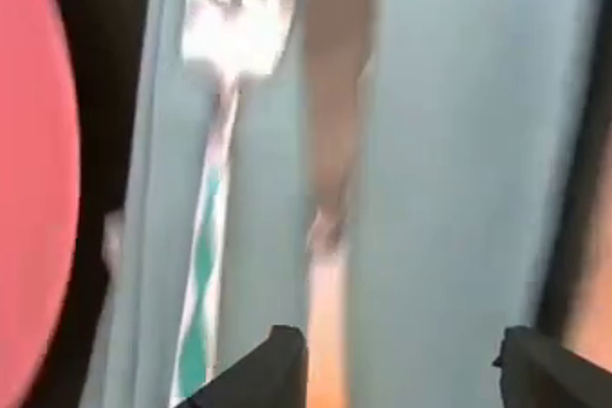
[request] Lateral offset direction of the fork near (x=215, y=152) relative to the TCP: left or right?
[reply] left
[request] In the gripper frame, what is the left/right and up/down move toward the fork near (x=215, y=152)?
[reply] left by 5.2 cm, up by 2.5 cm
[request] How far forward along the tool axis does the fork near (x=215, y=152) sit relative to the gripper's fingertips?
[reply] 7.0 cm
